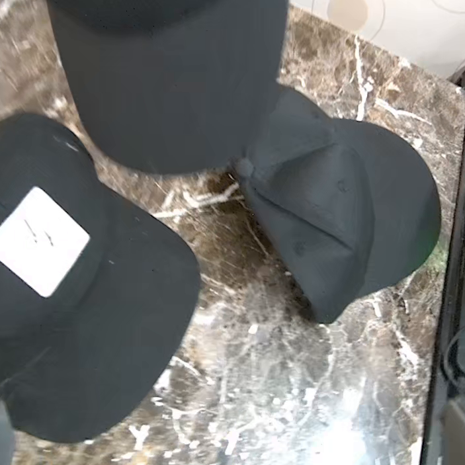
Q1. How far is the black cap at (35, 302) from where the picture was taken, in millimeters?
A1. 281 mm

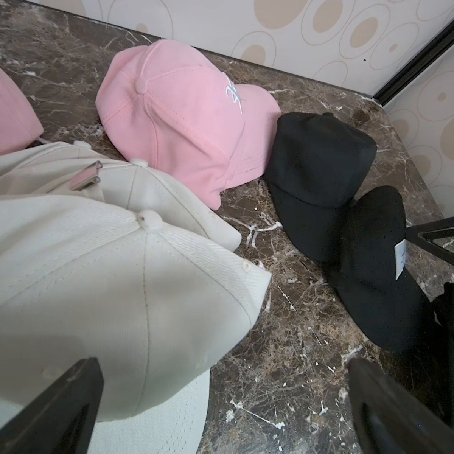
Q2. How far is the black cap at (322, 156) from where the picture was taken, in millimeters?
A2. 342 mm

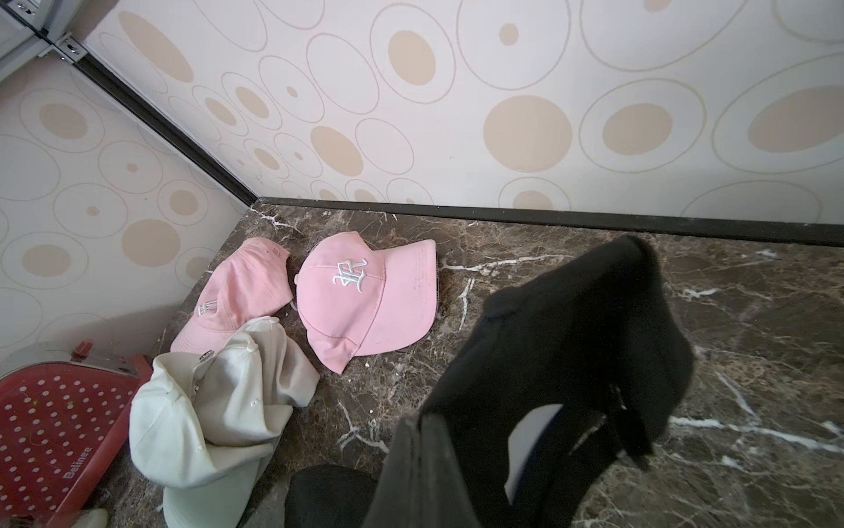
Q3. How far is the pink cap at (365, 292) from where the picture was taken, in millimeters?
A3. 393 mm

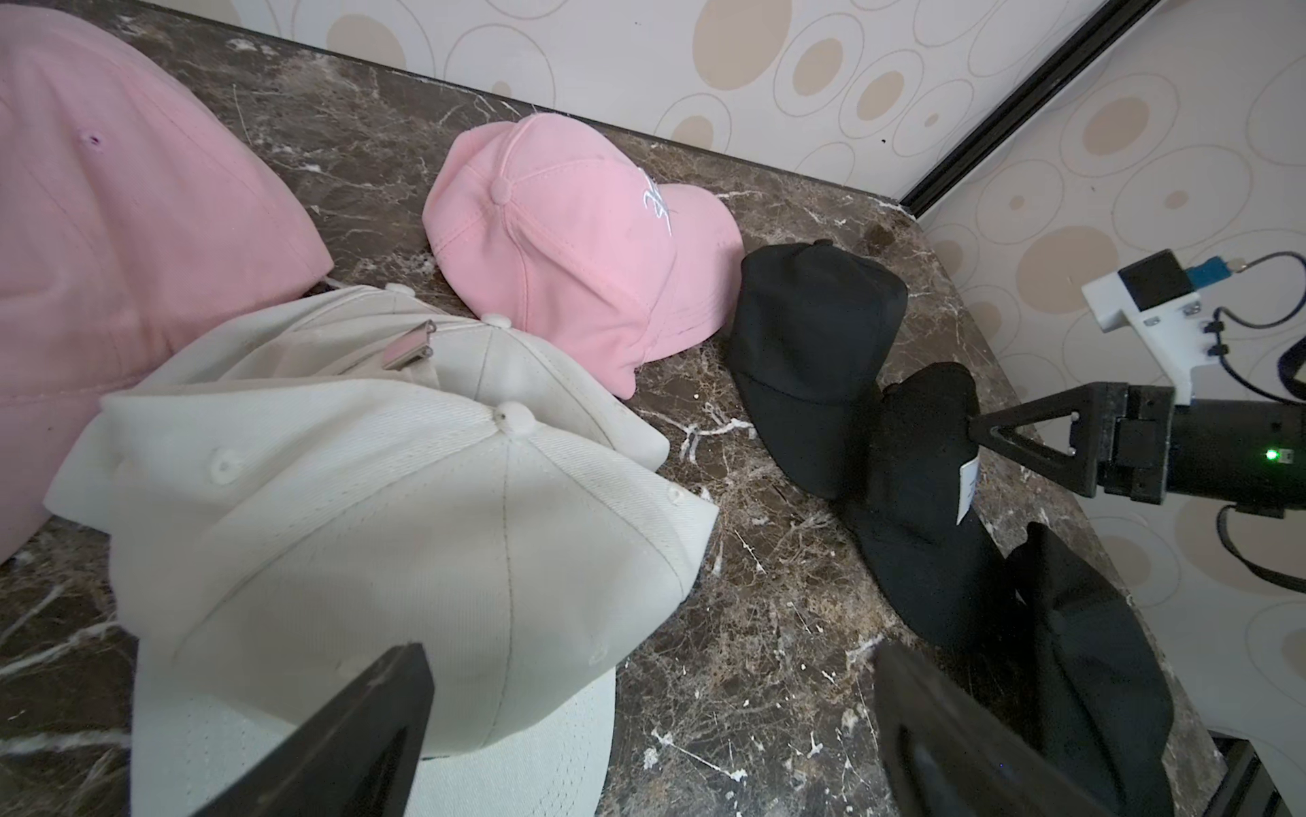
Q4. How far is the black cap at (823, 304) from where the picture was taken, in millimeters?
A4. 359 mm

